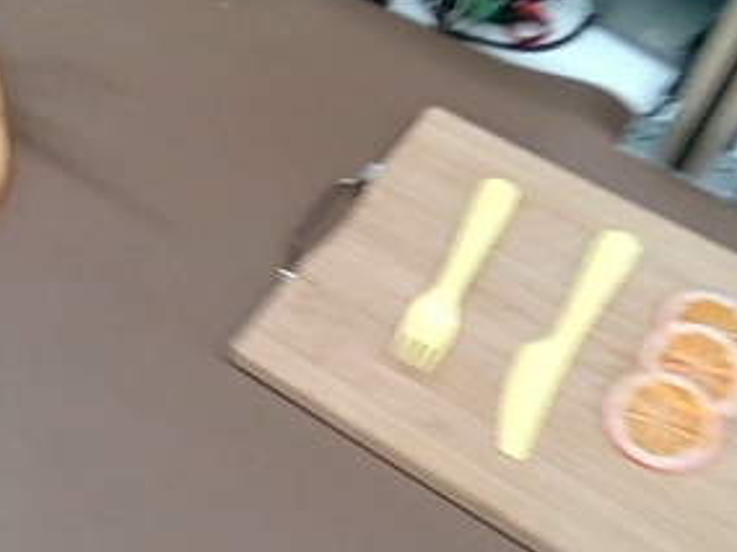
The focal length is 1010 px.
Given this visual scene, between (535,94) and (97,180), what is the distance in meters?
0.317

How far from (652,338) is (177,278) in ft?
0.924

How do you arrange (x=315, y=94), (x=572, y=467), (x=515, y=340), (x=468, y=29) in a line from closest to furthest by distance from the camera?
(x=572, y=467) → (x=515, y=340) → (x=315, y=94) → (x=468, y=29)

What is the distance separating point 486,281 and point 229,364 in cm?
16.2

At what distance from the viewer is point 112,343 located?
58.3cm

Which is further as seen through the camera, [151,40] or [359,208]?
[151,40]

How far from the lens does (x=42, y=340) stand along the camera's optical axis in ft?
1.893

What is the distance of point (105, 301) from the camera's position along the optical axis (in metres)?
0.599

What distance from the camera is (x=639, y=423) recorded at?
0.579 m

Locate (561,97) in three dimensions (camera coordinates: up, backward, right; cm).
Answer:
(12.6, -75.0, 13.3)

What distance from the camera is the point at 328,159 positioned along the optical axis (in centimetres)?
68.9

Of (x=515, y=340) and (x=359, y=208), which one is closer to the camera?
(x=515, y=340)

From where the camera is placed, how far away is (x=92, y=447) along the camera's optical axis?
54.2 cm

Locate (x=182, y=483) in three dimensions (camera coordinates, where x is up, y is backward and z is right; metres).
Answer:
(-0.114, -0.538, -0.101)

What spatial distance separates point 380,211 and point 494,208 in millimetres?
70

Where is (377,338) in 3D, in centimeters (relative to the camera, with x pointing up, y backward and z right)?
(-3.6, -59.1, 0.3)

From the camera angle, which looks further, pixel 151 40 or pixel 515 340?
pixel 151 40

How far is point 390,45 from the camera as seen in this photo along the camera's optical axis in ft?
2.502

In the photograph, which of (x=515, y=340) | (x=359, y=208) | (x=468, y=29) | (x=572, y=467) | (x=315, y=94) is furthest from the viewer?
(x=468, y=29)

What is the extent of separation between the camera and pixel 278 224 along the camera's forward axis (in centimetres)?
65.2

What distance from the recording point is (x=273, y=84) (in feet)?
2.379

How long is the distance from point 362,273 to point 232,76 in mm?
203

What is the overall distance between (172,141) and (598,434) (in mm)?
331
